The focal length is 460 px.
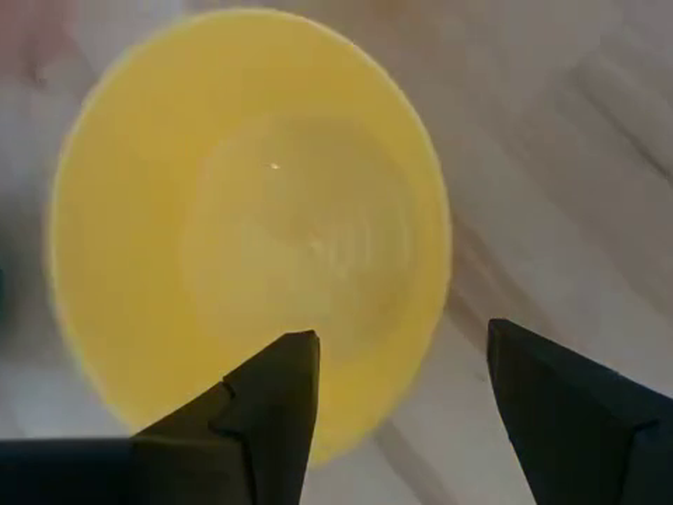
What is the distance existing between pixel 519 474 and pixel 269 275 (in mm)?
102

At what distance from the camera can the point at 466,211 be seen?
0.137 metres

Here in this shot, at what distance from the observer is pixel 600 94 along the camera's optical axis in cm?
12.2

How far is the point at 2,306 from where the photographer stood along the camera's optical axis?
0.213 meters

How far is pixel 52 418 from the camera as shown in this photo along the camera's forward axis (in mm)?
204

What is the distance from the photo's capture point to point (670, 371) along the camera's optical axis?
11.8 cm

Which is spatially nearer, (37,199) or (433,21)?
(433,21)

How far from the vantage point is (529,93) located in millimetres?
129

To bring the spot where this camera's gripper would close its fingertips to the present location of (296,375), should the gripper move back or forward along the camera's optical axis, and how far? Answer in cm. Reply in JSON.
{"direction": "back", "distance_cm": 2.7}

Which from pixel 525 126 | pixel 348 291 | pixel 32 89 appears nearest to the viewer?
pixel 525 126

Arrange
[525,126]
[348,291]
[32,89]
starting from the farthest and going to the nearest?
[32,89] → [348,291] → [525,126]

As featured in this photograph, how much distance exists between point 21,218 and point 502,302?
205 mm

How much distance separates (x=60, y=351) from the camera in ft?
0.659

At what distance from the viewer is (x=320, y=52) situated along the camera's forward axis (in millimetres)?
122

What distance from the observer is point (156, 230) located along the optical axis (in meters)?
0.160

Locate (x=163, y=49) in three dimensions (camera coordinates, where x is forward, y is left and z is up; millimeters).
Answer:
(129, 48, 57)

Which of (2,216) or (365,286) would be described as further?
(2,216)

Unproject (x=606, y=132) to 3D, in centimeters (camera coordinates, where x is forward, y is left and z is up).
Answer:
(12.2, -7.5, 3.3)

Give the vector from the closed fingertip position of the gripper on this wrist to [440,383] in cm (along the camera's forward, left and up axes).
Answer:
(3.2, -1.8, -2.1)

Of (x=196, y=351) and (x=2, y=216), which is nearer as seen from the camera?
(x=196, y=351)

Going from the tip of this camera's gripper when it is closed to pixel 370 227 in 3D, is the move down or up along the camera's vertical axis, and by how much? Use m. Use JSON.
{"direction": "up", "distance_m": 0.028}

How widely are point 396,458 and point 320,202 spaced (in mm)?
88

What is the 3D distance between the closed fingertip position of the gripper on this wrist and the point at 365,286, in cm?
4.1

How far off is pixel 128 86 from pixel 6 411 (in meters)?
0.173

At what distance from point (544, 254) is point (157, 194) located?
4.96 inches

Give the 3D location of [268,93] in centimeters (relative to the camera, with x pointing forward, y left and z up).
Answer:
(14.4, 2.1, 5.0)

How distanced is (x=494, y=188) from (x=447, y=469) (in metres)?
0.089
